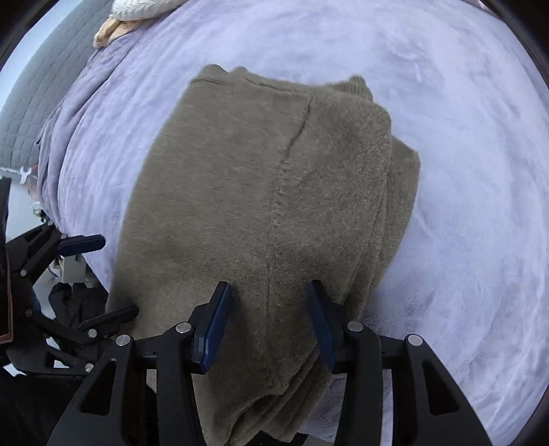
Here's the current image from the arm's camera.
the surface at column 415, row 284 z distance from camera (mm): 108
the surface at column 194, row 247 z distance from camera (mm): 129
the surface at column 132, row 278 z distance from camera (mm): 140
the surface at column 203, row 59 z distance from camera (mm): 209
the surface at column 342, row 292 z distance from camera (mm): 108
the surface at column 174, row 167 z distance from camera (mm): 137
